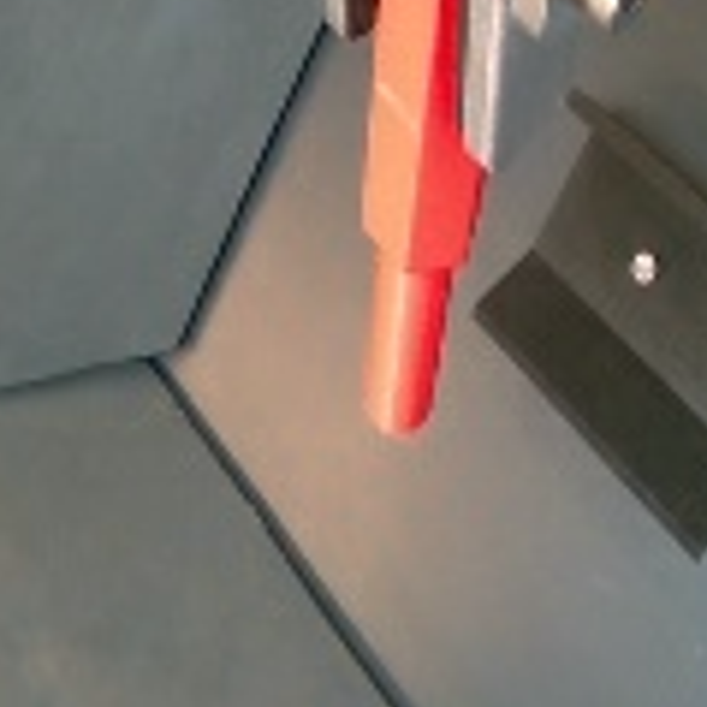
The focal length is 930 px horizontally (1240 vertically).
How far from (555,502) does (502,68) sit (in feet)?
1.03

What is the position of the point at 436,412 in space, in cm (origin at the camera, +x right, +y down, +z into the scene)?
(4.0, 2.1, 44.9)

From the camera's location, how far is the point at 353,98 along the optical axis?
0.47m

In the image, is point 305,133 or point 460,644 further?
point 305,133

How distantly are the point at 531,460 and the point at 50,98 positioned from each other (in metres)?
0.26

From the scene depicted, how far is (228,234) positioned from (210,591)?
14.3 cm

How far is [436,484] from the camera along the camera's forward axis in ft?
1.47

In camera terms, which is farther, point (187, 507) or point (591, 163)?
point (187, 507)

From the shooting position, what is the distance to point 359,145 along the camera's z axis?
18.52 inches

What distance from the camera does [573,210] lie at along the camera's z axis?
1.320 feet

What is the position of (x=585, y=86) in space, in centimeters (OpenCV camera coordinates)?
(10.5, -9.1, 41.1)

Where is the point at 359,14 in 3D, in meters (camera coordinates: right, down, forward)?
(0.001, -0.042, 0.150)

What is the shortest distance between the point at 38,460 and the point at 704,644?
1.136 ft

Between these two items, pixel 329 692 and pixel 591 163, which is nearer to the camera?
pixel 591 163

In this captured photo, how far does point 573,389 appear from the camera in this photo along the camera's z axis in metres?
0.39

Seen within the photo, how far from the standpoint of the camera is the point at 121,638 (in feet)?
1.57

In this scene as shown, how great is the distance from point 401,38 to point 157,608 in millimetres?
383

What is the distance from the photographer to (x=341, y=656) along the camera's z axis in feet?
1.57

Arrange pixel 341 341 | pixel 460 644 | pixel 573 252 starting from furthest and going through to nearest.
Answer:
pixel 341 341 → pixel 460 644 → pixel 573 252

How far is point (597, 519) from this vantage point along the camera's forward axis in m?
0.41

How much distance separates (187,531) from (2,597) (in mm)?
94

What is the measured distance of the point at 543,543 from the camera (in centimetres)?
42.2

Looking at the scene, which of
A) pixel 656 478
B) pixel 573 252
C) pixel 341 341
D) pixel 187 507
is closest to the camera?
pixel 656 478
